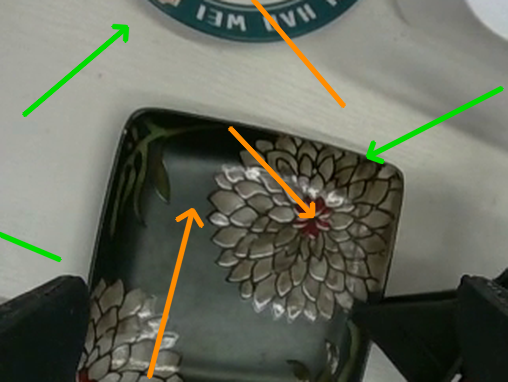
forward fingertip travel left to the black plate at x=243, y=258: 15.5 cm
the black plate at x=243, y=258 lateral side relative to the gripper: left
